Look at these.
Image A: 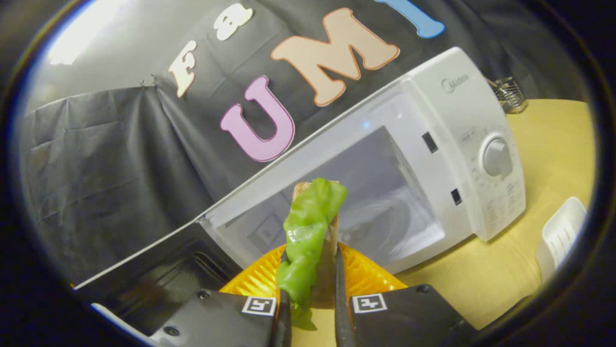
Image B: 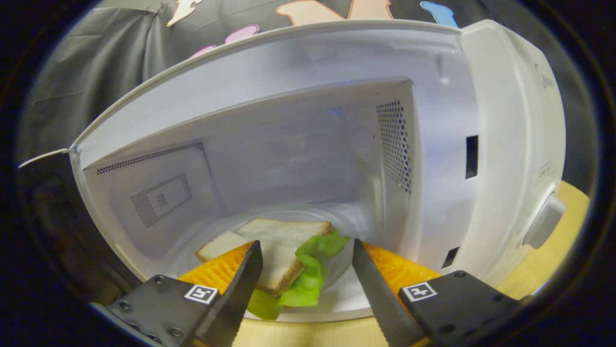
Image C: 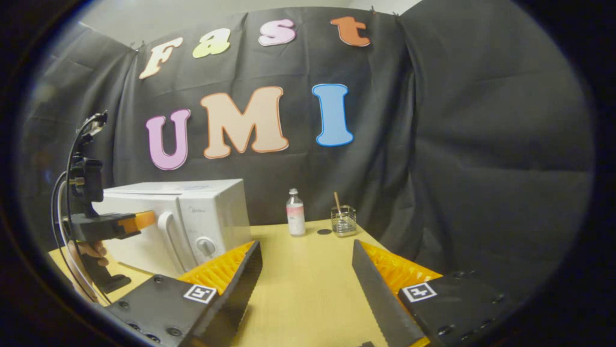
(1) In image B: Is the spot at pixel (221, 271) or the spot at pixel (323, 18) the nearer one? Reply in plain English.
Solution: The spot at pixel (221, 271), it seems.
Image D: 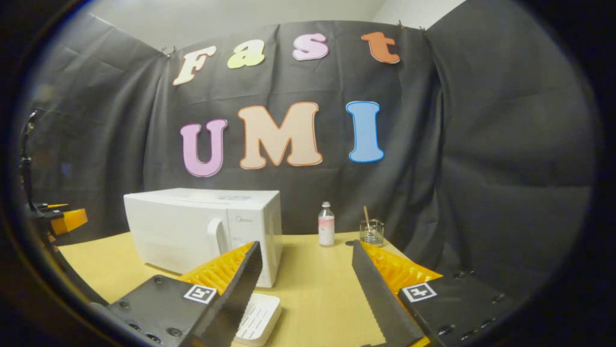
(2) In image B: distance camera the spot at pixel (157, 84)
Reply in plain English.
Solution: It's 6.8cm away.
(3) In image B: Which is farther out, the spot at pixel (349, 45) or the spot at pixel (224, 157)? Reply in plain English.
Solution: It's the spot at pixel (224, 157).
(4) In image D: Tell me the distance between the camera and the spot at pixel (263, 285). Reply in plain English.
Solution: About 38.9cm from the camera.
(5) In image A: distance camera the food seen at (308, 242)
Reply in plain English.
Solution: It's about 10.7cm away.
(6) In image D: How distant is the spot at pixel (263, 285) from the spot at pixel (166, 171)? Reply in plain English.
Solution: That's roughly 86.5cm.
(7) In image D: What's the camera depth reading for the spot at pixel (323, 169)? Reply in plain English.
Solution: It's roughly 82.4cm from the lens.
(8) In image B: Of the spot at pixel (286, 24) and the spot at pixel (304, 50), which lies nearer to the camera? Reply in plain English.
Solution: The spot at pixel (304, 50), I think.
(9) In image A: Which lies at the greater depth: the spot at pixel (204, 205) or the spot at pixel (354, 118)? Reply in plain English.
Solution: The spot at pixel (204, 205) is more distant.
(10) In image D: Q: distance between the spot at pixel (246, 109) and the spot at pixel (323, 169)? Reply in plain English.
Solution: Straight line: 47.9cm.
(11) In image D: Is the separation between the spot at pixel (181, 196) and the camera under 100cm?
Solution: Yes
